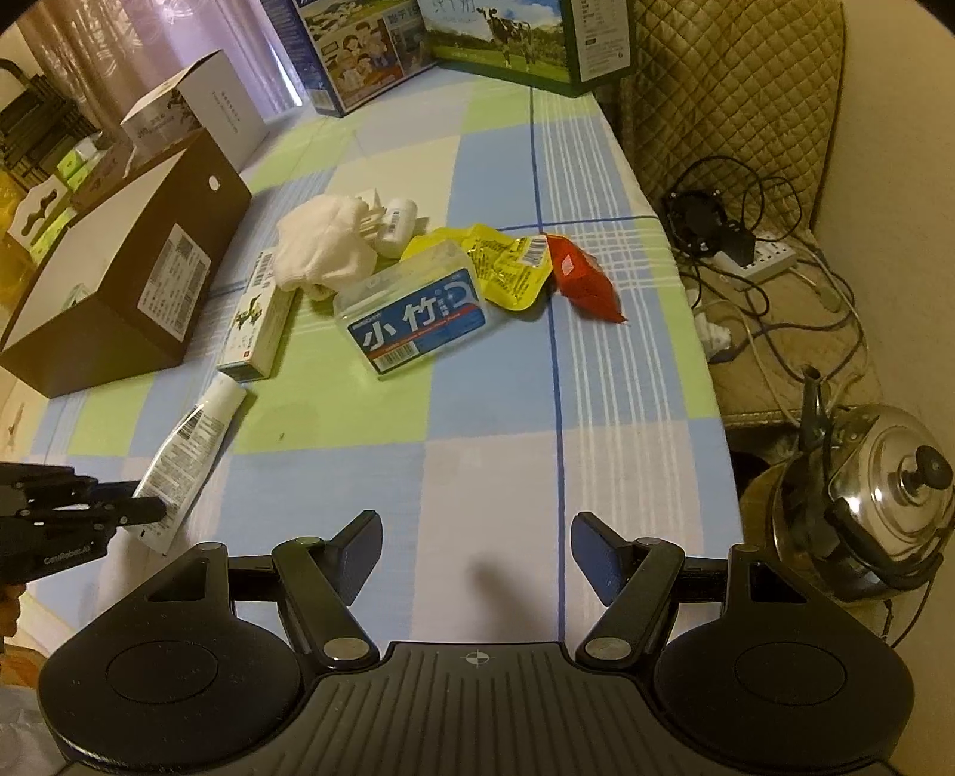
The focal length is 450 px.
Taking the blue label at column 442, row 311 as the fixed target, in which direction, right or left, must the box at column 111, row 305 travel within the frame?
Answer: right
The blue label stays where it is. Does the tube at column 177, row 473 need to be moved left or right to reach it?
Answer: right
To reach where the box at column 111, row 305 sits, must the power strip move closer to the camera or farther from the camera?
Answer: closer
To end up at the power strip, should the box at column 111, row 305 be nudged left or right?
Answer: right
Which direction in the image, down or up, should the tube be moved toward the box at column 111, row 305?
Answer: up
